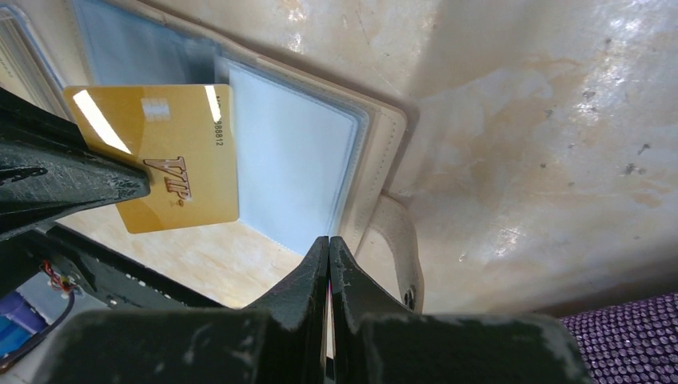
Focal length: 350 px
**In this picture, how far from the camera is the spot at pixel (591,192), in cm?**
10.9

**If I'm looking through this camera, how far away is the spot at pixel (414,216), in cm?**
14.5

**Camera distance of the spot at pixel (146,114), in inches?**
5.1

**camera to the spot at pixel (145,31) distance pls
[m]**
0.144

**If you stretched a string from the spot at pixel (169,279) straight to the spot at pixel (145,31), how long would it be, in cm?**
25.2

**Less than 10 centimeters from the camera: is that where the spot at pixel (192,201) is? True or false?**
False.

